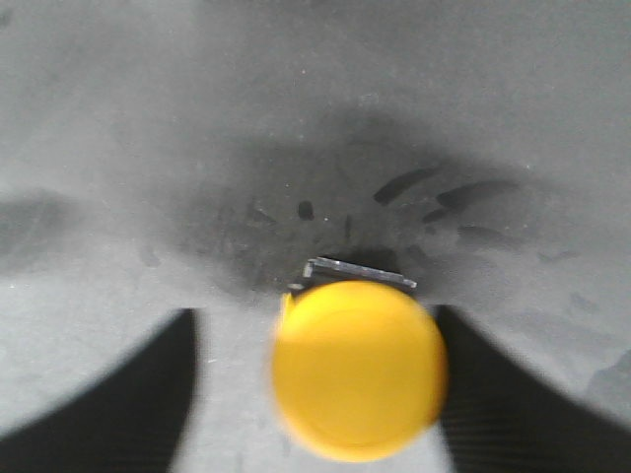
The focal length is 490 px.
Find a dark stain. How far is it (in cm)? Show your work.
Pixel: (401, 182)
Edges: (376, 200), (426, 168)
Size in pixels = sqrt((426 - 376)^2 + (200 - 168)^2) = 59 px
True size: about 2.2 cm
Depth = focal length * true size / size in pixels = 490 * 2.2 / 59 = 18.3 cm
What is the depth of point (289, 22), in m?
0.18
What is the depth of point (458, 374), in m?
0.09
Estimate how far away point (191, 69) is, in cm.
18.2
